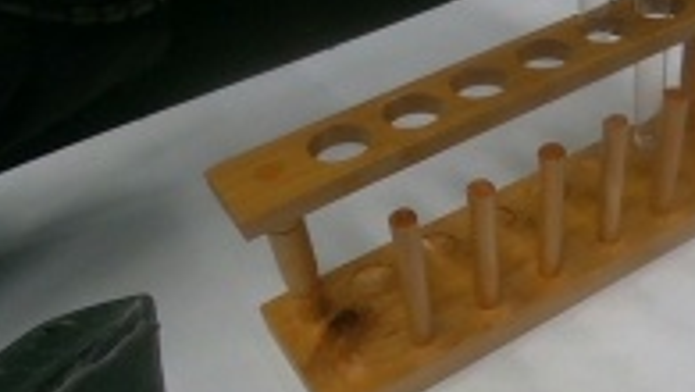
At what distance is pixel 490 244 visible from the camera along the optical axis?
0.899 feet

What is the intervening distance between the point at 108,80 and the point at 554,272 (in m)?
0.20

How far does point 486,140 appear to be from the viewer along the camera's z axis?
1.342ft

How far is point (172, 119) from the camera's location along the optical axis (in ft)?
1.59

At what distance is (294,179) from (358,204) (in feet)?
0.41

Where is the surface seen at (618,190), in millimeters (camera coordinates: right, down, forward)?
(106, -3, 294)

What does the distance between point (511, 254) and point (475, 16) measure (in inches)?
10.02

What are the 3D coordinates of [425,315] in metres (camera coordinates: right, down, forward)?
(0.029, 0.044, 0.280)

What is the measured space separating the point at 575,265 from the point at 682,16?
11.0cm

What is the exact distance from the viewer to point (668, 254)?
319mm

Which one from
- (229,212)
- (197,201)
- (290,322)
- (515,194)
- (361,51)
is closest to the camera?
(229,212)

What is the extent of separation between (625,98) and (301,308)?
0.744 feet

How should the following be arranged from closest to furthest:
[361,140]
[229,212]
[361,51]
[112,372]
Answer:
[112,372] → [229,212] → [361,140] → [361,51]

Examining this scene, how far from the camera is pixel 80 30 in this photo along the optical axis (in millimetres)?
323

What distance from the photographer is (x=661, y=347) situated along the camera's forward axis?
0.28 m

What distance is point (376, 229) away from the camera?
37.0 cm

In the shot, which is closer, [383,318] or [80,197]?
[383,318]

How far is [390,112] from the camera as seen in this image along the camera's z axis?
290mm

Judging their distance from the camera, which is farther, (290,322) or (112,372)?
(290,322)

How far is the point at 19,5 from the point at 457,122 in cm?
16.4

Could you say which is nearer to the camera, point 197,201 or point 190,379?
point 190,379

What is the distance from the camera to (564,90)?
0.948 ft

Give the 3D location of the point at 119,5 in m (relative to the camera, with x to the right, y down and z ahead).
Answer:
(-0.086, -0.073, 0.325)
